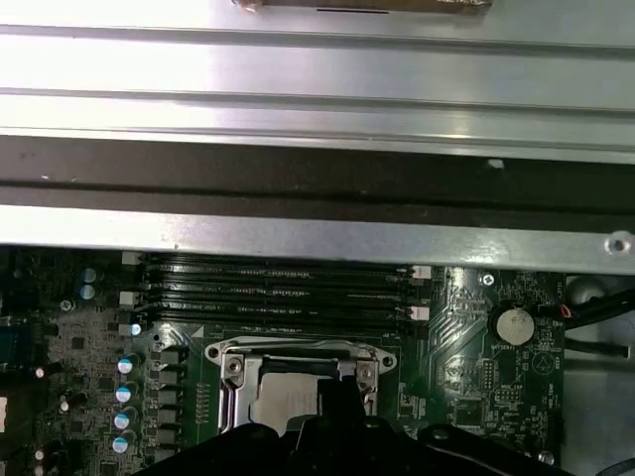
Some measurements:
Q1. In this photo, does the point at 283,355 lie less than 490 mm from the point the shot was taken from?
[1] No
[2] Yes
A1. 2

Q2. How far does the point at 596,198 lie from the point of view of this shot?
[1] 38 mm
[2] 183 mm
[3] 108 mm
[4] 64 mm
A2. 4

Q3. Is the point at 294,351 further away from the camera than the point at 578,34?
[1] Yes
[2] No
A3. 2

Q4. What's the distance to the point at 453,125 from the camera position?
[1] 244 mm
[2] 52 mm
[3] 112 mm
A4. 1

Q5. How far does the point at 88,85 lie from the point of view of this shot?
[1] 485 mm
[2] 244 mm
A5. 2

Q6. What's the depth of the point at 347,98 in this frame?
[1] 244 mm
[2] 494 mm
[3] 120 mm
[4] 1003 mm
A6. 1

